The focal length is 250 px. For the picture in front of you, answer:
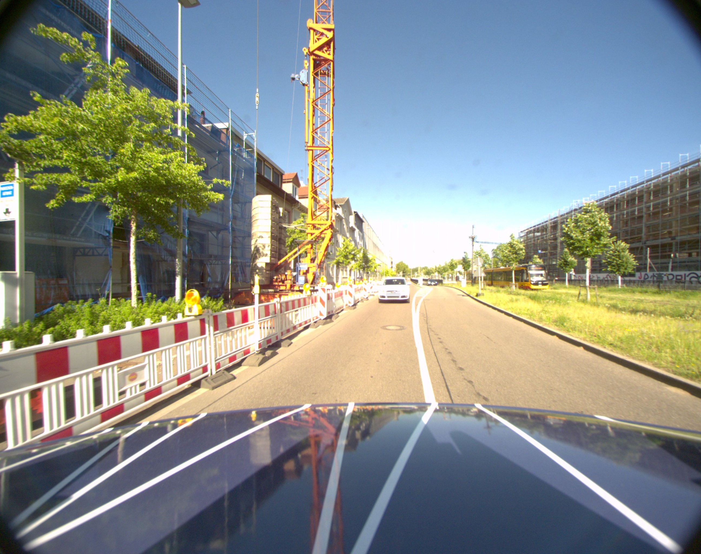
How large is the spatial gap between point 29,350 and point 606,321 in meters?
14.6

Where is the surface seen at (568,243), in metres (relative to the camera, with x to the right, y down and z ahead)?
(12.42, -2.08, 14.11)

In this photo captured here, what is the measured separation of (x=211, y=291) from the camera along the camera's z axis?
13.3 metres

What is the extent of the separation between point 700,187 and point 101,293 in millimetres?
71586

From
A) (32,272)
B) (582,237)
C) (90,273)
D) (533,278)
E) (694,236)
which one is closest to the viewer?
(32,272)

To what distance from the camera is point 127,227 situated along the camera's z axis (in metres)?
7.36

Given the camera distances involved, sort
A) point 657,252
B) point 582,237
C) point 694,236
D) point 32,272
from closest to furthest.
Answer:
point 32,272
point 582,237
point 694,236
point 657,252

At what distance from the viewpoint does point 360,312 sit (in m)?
12.3

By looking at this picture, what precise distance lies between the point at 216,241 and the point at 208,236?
1.66 metres

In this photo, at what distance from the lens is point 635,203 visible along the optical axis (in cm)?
5537

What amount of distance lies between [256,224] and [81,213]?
5189 millimetres

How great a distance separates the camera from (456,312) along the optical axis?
1191 centimetres

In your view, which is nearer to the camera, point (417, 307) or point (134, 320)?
point (134, 320)

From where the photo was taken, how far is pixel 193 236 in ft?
33.6

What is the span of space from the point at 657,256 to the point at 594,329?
2909 inches

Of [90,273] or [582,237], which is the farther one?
[582,237]

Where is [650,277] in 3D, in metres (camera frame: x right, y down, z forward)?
(48.32, -0.29, 39.80)

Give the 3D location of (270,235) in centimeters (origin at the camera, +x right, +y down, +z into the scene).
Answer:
(-357, -192, 1077)

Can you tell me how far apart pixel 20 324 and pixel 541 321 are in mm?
13550

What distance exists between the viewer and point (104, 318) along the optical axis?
577 centimetres

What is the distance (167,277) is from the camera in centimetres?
1078

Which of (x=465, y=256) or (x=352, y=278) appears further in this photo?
(x=352, y=278)

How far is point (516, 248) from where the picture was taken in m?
23.0
